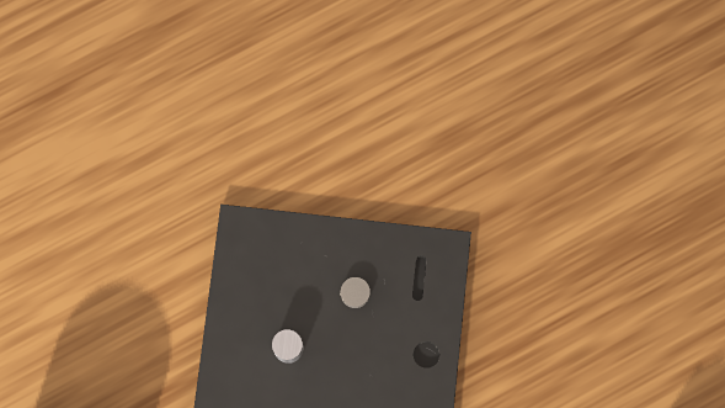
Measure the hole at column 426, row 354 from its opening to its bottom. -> 0.2 inches
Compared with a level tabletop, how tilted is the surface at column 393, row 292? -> 0°
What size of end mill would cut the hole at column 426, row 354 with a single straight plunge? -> 0.5 inches
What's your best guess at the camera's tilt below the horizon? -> 77°
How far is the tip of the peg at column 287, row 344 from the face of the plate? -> 0.7 inches
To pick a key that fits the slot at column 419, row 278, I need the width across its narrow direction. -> 0.2 inches
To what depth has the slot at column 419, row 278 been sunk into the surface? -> 0.2 inches
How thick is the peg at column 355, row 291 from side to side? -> 0.6 inches
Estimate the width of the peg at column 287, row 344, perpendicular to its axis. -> 0.6 inches
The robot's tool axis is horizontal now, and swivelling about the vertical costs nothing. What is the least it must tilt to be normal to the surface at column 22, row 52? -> 90°
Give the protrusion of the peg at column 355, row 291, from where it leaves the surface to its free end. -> 0.3 inches
